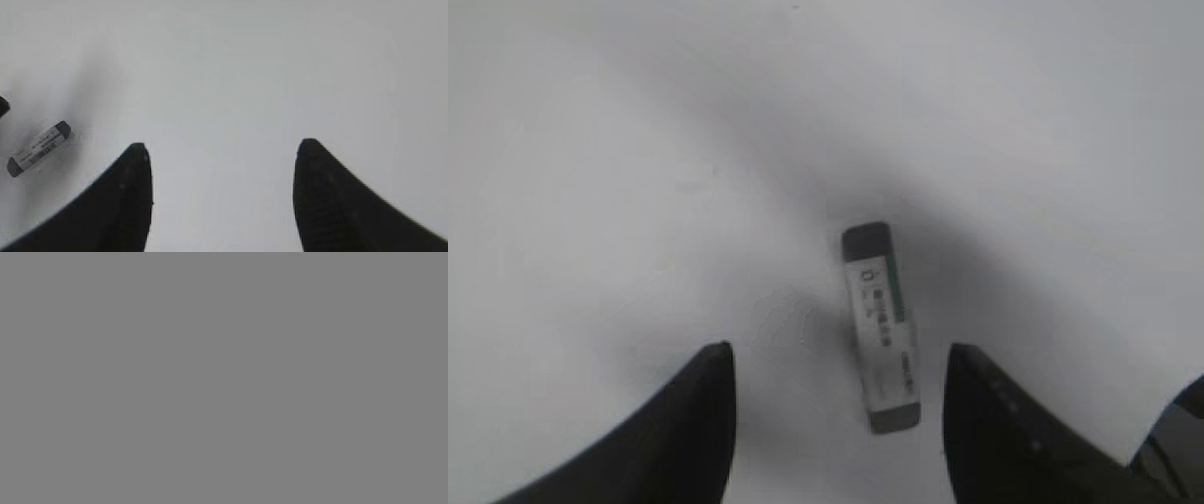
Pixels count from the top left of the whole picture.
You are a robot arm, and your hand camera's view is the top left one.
end effector advance needed to reach the eraser at [38, 147] = 22.4 cm.
the eraser at [38, 147] horizontal side vs hand = Left.
